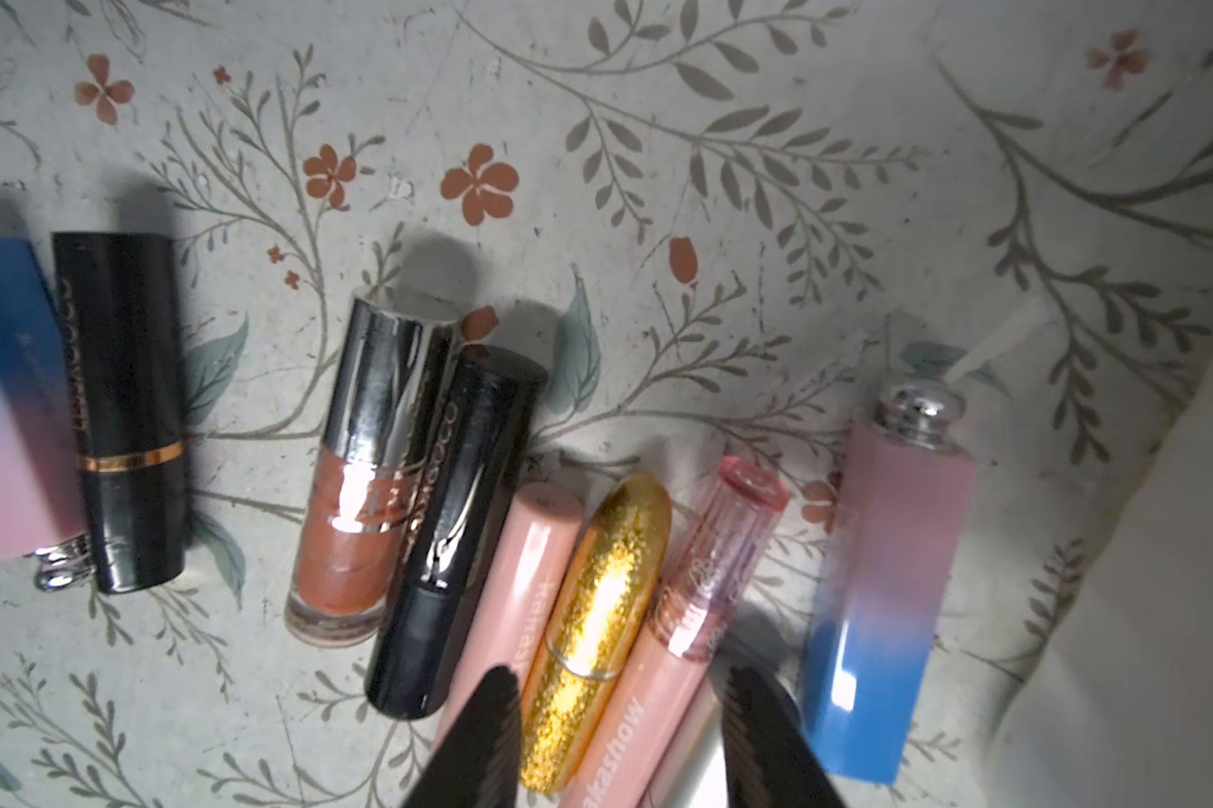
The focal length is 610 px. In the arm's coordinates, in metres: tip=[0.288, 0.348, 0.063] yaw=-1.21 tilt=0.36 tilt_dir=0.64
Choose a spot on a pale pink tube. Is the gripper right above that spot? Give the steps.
Pale pink tube: pixel (510, 579)
Going straight down, the gripper lands at: (654, 576)
Gap right in the picture ~ -0.032 m
Gap up in the picture ~ -0.003 m
Picture right, in the arm's axes = (cos(yaw), sin(yaw)) = (cos(-1.21), sin(-1.21)) = (0.353, -0.936)
Picture up, in the arm's axes = (-sin(yaw), cos(yaw)) = (0.936, 0.353)
Move = gap right * picture right + gap up * picture up = -0.032 * (0.353, -0.936) + (-0.003) * (0.936, 0.353) = (-0.014, 0.029) m
New position = tip + move = (0.288, 0.348) + (-0.014, 0.029) = (0.274, 0.377) m
Length of the move = sqrt((-0.014)**2 + 0.029**2) = 0.032 m
Lined up (within 0.02 m)? 0.032 >= 0.02, so no
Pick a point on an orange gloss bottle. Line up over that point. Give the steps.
Orange gloss bottle: pixel (363, 483)
Going straight down, the gripper lands at: (654, 576)
Gap right in the picture ~ -0.063 m
Gap up in the picture ~ 0.020 m
Picture right, in the arm's axes = (cos(yaw), sin(yaw)) = (cos(-1.21), sin(-1.21)) = (0.353, -0.936)
Picture up, in the arm's axes = (-sin(yaw), cos(yaw)) = (0.936, 0.353)
Move = gap right * picture right + gap up * picture up = -0.063 * (0.353, -0.936) + 0.020 * (0.936, 0.353) = (-0.004, 0.066) m
New position = tip + move = (0.288, 0.348) + (-0.004, 0.066) = (0.284, 0.414) m
Length of the move = sqrt((-0.004)**2 + 0.066**2) = 0.066 m
Lined up before moving (within 0.02 m)? 0.066 >= 0.02, so no
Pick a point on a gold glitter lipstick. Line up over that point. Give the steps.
Gold glitter lipstick: pixel (596, 623)
Going straight down, the gripper lands at: (654, 576)
Gap right in the picture ~ -0.013 m
Gap up in the picture ~ -0.011 m
Picture right, in the arm's axes = (cos(yaw), sin(yaw)) = (cos(-1.21), sin(-1.21)) = (0.353, -0.936)
Picture up, in the arm's axes = (-sin(yaw), cos(yaw)) = (0.936, 0.353)
Move = gap right * picture right + gap up * picture up = -0.013 * (0.353, -0.936) + (-0.011) * (0.936, 0.353) = (-0.015, 0.008) m
New position = tip + move = (0.288, 0.348) + (-0.015, 0.008) = (0.273, 0.356) m
Length of the move = sqrt((-0.015)**2 + 0.008**2) = 0.017 m
Lined up before moving (within 0.02 m)? 0.017 < 0.02, so yes
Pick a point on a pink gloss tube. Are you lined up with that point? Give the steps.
Pink gloss tube: pixel (662, 709)
Going straight down, the gripper lands at: (654, 576)
Gap right in the picture ~ 0.002 m
Gap up in the picture ~ -0.031 m
Picture right, in the arm's axes = (cos(yaw), sin(yaw)) = (cos(-1.21), sin(-1.21)) = (0.353, -0.936)
Picture up, in the arm's axes = (-sin(yaw), cos(yaw)) = (0.936, 0.353)
Move = gap right * picture right + gap up * picture up = 0.002 * (0.353, -0.936) + (-0.031) * (0.936, 0.353) = (-0.028, -0.013) m
New position = tip + move = (0.288, 0.348) + (-0.028, -0.013) = (0.260, 0.335) m
Length of the move = sqrt((-0.028)**2 + (-0.013)**2) = 0.031 m
Lined up (within 0.02 m)? 0.031 >= 0.02, so no
